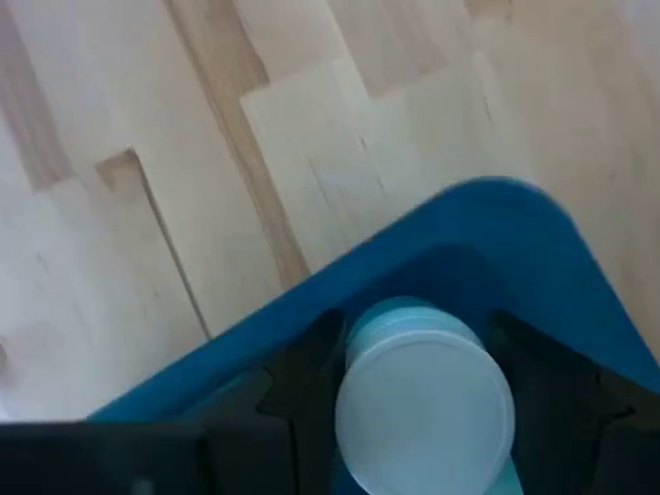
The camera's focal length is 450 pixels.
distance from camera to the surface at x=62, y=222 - 179 millimetres
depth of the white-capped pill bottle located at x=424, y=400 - 82 millimetres
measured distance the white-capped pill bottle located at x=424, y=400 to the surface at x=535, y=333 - 27 millimetres
